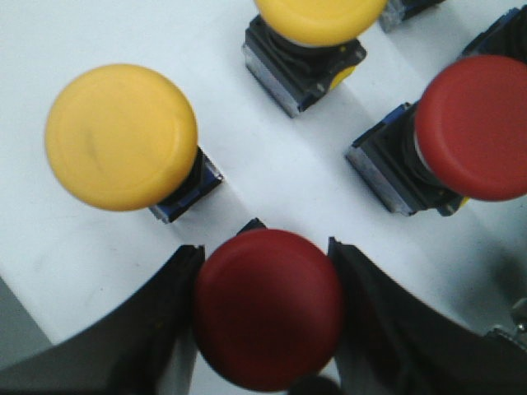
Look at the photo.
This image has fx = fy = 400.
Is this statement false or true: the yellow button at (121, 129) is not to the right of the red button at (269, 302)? true
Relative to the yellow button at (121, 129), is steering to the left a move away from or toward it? toward
